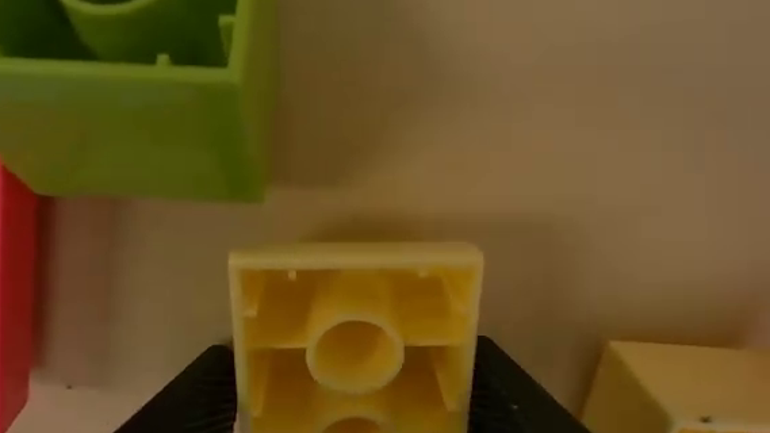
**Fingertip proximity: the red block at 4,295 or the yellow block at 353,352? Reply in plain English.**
From the fingertips, the nearer of the red block at 4,295 and the yellow block at 353,352 is the yellow block.

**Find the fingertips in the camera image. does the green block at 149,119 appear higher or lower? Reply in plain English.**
In the camera image, the green block at 149,119 appears higher than the fingertips.

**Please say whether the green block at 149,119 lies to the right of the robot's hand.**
Nope.

